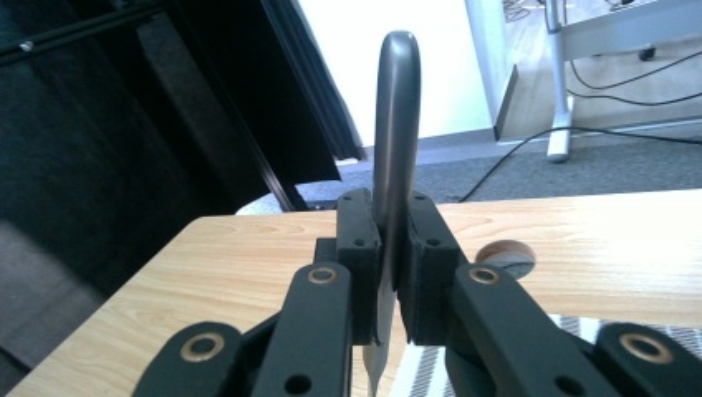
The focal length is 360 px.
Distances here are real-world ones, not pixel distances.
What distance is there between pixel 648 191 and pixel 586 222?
3.455 feet

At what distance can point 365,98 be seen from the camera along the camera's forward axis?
1875 millimetres

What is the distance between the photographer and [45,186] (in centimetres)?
105.3

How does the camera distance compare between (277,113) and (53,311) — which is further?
(277,113)

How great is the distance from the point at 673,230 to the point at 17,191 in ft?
4.545

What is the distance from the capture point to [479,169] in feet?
5.083

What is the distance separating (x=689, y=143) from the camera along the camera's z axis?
1182 millimetres

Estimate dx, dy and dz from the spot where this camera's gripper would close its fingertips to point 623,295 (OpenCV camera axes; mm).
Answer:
(177, 60, 130)

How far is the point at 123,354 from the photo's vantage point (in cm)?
41.5

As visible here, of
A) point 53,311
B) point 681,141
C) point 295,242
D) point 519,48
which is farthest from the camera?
point 519,48

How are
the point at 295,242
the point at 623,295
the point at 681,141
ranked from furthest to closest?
the point at 681,141 > the point at 295,242 > the point at 623,295

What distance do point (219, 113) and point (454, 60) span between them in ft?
3.365

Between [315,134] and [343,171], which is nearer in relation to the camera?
[315,134]

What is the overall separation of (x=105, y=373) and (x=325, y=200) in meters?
1.419

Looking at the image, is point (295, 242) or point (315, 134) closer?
point (295, 242)

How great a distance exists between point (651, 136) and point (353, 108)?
1279mm

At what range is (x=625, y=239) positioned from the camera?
0.277 meters

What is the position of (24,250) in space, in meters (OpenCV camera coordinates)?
(-0.924, 0.150, 1.012)

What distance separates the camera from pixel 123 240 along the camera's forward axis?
4.010 feet

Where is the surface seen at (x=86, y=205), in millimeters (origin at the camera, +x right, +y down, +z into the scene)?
(-838, 26, 1137)

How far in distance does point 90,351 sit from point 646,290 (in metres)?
0.579

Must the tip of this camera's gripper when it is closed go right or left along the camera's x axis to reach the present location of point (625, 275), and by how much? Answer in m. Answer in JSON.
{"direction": "right", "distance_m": 0.186}

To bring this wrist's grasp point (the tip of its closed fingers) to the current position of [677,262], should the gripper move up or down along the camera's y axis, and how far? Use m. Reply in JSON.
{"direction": "down", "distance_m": 0.038}

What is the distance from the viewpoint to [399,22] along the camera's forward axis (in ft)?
5.077

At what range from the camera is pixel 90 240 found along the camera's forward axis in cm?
114.0

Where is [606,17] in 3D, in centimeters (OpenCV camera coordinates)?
(93.4, -65.8, 129.9)

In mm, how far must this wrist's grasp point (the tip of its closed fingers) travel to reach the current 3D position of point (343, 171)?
1950
